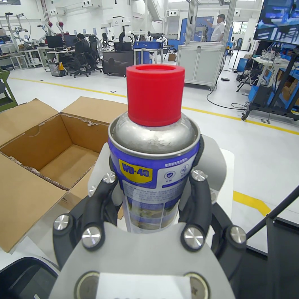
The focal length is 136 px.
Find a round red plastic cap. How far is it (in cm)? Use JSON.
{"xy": [155, 93], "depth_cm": 6.8}
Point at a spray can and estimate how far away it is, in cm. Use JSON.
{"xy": [154, 142], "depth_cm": 7.5}
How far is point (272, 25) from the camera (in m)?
1.469
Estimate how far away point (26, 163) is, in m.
0.435
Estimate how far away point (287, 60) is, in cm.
187.7
